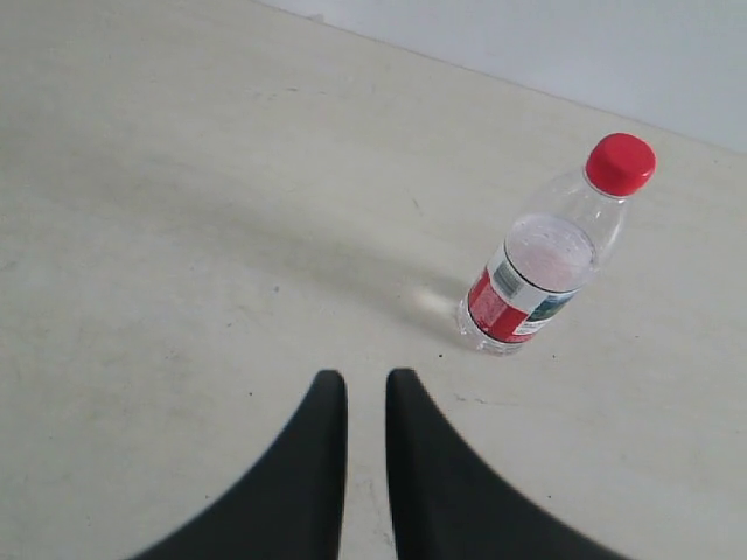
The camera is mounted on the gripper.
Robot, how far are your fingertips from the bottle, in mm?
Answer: 274 mm.
